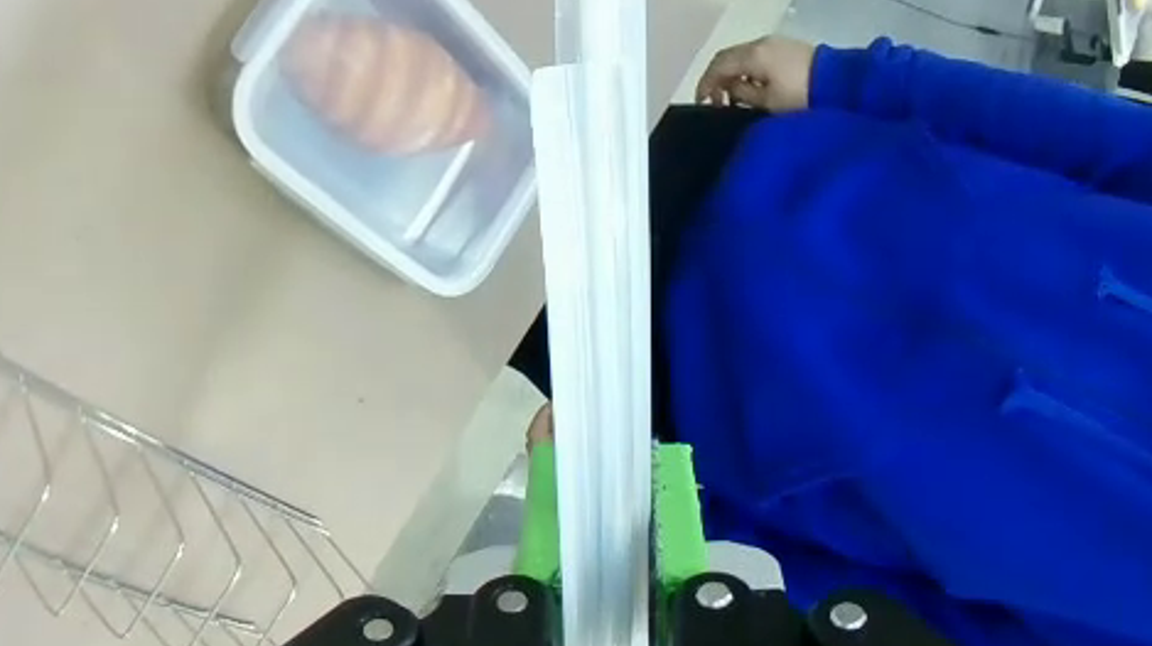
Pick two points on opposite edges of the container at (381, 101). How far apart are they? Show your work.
True span ≈ 13.6 cm
Opposite edges: (317, 214), (473, 6)
Span in pixels = sqrt((473 - 317)^2 + (214 - 6)^2) = 260 px
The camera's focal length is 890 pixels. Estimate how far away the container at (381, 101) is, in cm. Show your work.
Distance = focal length * true span / span in pixels = 890 * 13.6 / 260 = 46.6 cm
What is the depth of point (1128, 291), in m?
0.471
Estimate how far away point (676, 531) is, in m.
0.116
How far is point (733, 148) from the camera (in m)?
0.747
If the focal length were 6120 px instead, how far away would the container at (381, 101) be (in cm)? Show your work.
Distance = focal length * true span / span in pixels = 6120 * 13.6 / 260 = 320.1 cm
